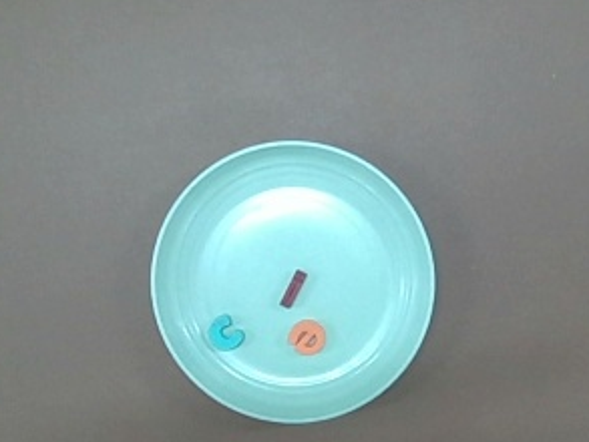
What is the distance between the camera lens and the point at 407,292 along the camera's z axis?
1.815 ft

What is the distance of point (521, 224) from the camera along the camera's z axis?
567 millimetres

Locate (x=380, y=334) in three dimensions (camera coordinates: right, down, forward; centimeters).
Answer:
(6.3, 8.3, 55.8)

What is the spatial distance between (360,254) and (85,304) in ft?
0.664

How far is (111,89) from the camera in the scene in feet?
1.870

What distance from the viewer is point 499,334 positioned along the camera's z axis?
1.857ft

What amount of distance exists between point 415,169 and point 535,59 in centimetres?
11.6

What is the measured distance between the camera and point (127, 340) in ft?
1.864

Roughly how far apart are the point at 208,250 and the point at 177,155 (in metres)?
0.070

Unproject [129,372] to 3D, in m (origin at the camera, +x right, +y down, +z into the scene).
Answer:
(-0.121, 0.112, 0.568)

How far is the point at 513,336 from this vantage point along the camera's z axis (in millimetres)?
566

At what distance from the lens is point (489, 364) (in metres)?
0.566

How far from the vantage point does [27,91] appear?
57.0cm

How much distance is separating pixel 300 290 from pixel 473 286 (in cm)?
12.7

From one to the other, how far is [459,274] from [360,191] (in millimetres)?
95

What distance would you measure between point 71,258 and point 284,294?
0.510 feet

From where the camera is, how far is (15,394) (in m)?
0.568

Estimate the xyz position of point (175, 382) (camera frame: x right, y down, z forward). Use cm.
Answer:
(-8.7, 11.9, 56.7)
